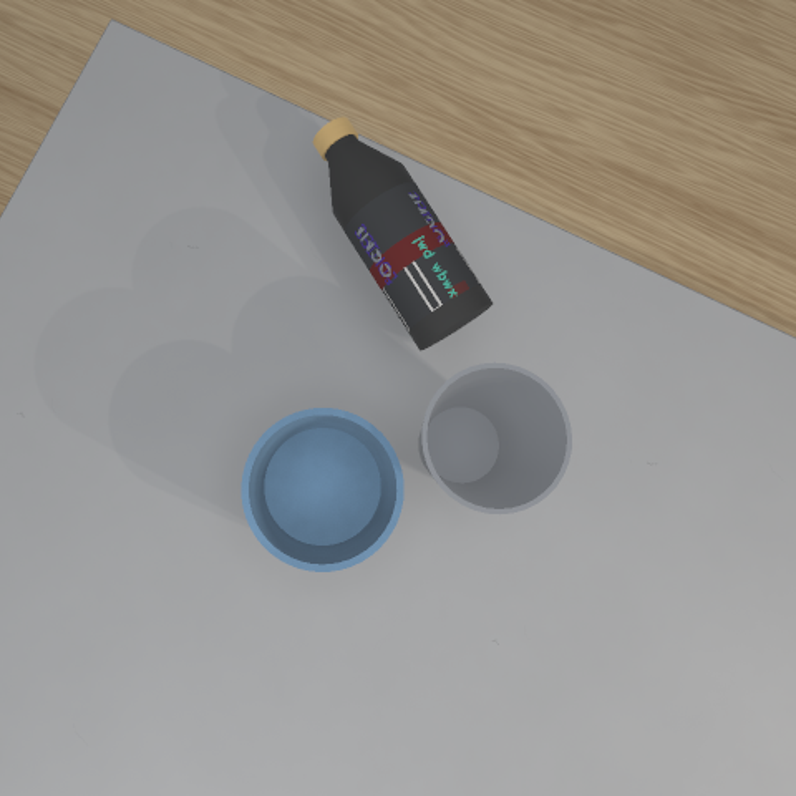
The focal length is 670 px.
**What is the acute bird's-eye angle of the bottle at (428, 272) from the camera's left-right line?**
58 deg

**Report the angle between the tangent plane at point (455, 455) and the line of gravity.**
90 deg

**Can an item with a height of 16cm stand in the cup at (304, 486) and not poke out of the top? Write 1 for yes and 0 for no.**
0

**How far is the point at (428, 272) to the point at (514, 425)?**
12cm

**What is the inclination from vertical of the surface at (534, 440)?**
7 deg

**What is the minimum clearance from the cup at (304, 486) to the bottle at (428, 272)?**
7cm

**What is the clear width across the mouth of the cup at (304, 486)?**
9cm

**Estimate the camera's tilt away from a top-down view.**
9 deg

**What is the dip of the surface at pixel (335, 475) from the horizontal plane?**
0 deg

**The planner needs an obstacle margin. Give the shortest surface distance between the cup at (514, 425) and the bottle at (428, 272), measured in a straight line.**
4cm

